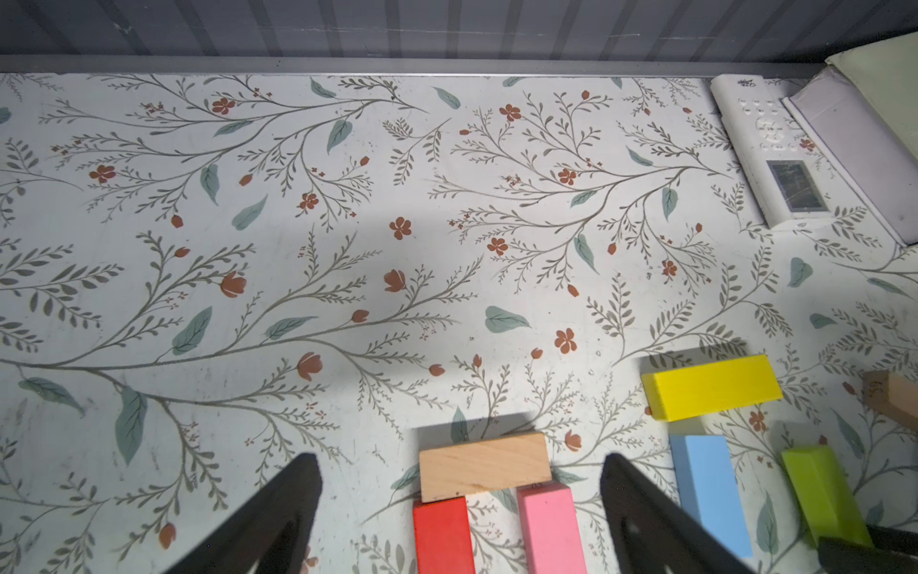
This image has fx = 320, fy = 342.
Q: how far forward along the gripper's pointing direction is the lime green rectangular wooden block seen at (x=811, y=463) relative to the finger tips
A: 6.8 centimetres
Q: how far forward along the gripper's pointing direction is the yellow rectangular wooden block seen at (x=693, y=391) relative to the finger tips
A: 9.7 centimetres
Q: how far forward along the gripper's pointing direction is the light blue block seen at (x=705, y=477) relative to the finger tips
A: 6.3 centimetres
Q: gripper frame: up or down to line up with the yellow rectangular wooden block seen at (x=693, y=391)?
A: down
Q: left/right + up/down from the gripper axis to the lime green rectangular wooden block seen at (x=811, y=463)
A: right 21.8 centimetres, down 9.3 centimetres
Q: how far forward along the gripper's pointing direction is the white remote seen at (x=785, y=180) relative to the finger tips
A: 22.3 centimetres
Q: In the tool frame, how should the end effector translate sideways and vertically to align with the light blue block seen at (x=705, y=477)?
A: right 15.0 centimetres, down 9.7 centimetres
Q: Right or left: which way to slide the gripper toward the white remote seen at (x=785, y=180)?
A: right
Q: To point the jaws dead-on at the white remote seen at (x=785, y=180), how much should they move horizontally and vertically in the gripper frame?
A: right 28.2 centimetres, up 3.8 centimetres
